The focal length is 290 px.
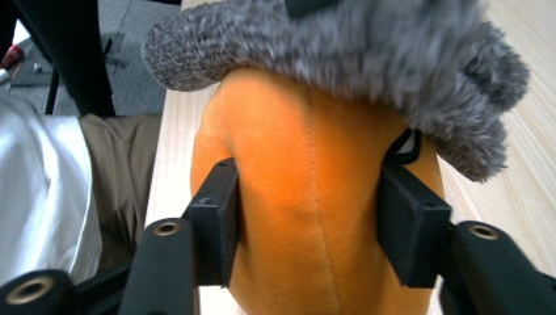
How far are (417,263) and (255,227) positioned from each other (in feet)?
0.143

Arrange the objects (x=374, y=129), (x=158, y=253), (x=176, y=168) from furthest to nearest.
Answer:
1. (x=176, y=168)
2. (x=374, y=129)
3. (x=158, y=253)

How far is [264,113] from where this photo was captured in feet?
0.258

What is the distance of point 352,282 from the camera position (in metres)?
0.082

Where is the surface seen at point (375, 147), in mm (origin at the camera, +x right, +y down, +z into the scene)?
(28, -3, 80)

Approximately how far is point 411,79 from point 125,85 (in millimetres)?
1321

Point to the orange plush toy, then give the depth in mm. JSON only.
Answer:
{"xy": [308, 197], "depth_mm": 76}

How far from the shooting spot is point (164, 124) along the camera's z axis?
231 millimetres

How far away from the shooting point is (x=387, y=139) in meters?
0.082

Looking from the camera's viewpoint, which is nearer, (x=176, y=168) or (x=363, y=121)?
(x=363, y=121)

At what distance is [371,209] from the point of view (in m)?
0.084

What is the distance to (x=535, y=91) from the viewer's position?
0.279m

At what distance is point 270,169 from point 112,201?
0.895 feet

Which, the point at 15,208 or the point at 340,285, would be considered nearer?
the point at 340,285

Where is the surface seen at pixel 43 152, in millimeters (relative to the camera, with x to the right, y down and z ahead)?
(-218, -4, 264)

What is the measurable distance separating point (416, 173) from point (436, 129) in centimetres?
1.6

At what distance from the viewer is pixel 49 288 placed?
51 mm

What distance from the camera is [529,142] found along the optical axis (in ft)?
0.796
